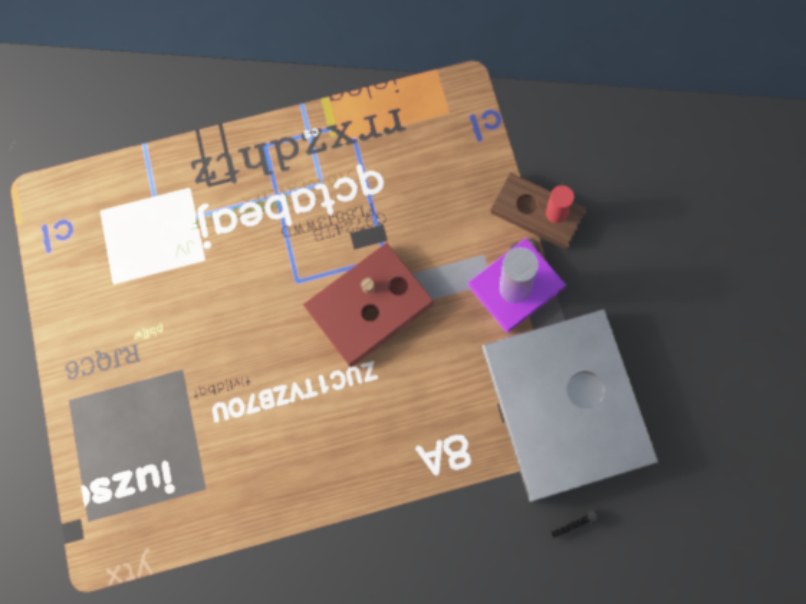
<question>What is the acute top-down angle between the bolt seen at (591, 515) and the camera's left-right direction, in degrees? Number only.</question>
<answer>23</answer>
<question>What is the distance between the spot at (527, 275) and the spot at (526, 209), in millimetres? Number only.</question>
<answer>108</answer>
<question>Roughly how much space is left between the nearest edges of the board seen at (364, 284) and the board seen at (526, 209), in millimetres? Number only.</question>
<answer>86</answer>
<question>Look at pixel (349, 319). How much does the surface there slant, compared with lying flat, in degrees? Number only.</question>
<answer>0</answer>
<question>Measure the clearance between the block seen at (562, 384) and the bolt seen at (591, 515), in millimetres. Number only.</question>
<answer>19</answer>
